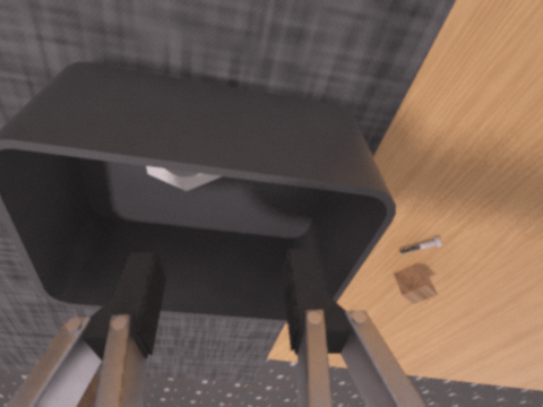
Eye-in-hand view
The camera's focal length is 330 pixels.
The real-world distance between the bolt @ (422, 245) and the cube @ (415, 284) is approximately 0.04 m.
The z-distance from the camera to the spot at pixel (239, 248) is 0.22 m.
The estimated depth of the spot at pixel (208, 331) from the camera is 0.34 m.
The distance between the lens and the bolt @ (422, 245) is 0.25 m.
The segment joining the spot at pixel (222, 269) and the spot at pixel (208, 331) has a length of 0.17 m.
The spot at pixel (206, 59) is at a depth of 0.15 m.
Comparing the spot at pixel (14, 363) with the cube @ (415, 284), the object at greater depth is the spot at pixel (14, 363).
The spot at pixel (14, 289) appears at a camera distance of 0.27 m.
